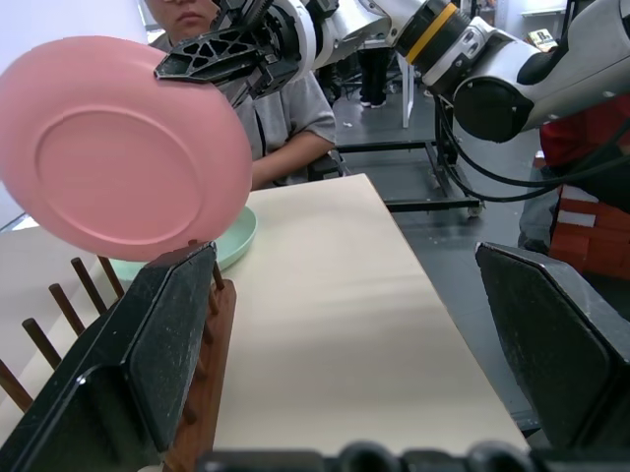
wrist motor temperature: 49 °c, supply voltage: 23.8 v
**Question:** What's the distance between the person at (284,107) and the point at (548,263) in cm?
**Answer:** approximately 94.1 centimeters

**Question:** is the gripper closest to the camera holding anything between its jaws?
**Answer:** no, its jaws are wide open with nothing gripped between them.

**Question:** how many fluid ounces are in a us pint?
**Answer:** there are 16 us fluid ounces in a us pint.

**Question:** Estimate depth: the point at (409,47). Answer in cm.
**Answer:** approximately 32.0 centimeters

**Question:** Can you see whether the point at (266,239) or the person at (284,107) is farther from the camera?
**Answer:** the person at (284,107)

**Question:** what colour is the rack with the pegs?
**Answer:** the rack is brown.

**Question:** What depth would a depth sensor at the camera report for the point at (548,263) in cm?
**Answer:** approximately 8.0 centimeters

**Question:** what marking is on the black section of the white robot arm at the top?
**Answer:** there's a yellow stripe going around it.

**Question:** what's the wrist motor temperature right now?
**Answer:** 49 °c

